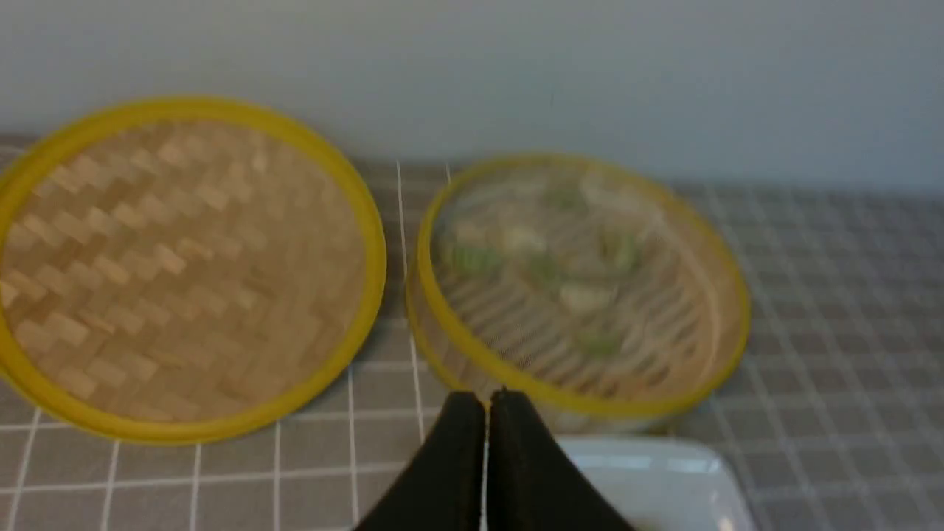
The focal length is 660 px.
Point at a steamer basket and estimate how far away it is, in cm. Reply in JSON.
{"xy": [664, 331], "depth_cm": 51.7}
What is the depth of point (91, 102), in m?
0.531
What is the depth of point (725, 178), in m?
0.738
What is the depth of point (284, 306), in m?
0.469
